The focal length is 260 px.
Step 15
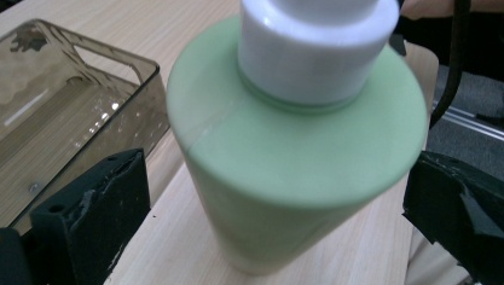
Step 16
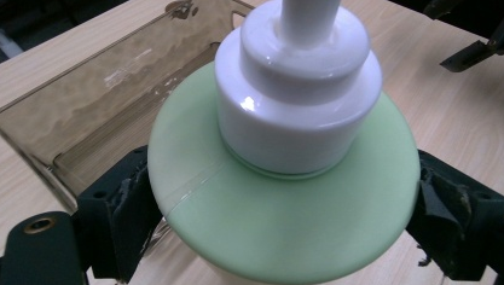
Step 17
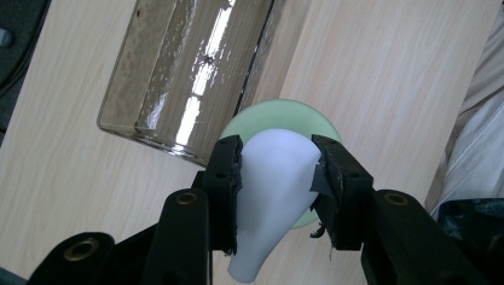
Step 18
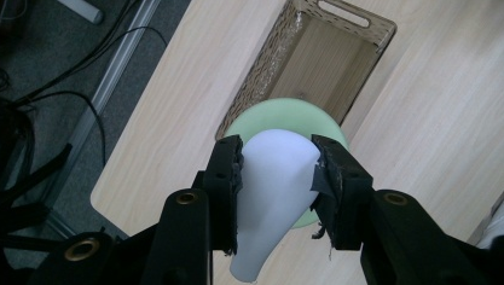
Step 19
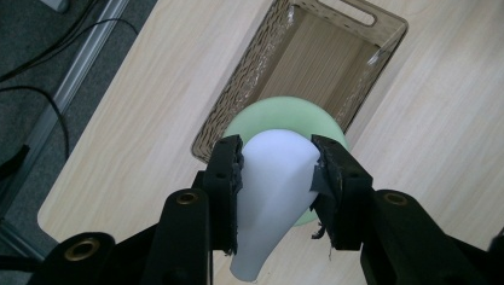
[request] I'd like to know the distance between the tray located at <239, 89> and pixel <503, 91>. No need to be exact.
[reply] ~0.36 meters
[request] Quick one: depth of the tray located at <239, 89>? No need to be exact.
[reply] ~0.37 meters
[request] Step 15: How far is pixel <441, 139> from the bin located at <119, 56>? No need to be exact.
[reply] ~1.32 meters
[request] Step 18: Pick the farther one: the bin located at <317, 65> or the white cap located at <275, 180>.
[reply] the bin
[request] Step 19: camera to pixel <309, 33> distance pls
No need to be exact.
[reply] ~0.38 meters
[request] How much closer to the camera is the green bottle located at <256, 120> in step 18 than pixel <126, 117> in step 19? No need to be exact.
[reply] 0.26 meters
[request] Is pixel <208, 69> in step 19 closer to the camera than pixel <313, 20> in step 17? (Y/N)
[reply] N
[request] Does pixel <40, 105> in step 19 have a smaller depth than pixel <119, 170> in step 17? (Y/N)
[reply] N
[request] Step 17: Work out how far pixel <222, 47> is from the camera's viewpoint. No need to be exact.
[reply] ~0.36 meters
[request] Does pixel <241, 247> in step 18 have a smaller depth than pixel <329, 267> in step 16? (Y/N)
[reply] N
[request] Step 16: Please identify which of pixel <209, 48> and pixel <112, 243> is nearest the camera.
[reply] pixel <112, 243>
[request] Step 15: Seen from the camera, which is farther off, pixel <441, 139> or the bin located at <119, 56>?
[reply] pixel <441, 139>
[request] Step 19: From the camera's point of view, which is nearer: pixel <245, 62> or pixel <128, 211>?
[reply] pixel <245, 62>
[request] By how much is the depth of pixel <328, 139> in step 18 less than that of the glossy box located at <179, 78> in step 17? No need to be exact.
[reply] 0.25 meters
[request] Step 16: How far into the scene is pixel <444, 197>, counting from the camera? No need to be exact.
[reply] ~0.07 meters
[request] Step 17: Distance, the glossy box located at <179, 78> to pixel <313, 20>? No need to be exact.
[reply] ~0.20 meters
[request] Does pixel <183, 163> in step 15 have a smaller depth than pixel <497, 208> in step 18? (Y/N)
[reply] Y
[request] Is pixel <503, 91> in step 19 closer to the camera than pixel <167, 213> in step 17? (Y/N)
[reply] N
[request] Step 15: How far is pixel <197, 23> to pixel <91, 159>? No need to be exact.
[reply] ~0.28 meters
